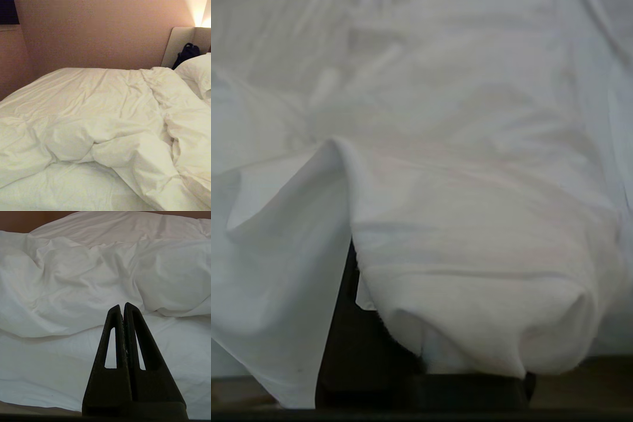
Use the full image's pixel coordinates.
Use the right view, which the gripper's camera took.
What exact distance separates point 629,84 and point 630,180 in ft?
0.52

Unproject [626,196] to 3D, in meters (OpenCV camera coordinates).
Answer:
(0.239, -0.016, 0.481)

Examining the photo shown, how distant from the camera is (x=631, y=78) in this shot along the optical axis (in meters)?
0.56

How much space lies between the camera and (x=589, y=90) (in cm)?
57.4

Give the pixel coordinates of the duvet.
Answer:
(466, 245)

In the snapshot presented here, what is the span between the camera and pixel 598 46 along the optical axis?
625 millimetres

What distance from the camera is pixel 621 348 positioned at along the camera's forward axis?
0.54 m

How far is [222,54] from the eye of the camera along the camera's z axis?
32.76 inches

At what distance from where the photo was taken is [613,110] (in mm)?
545

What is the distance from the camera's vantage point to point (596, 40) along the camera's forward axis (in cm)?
63.2

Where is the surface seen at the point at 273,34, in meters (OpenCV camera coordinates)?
(-0.338, -0.401, 0.829)

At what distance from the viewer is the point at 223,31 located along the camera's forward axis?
901 millimetres
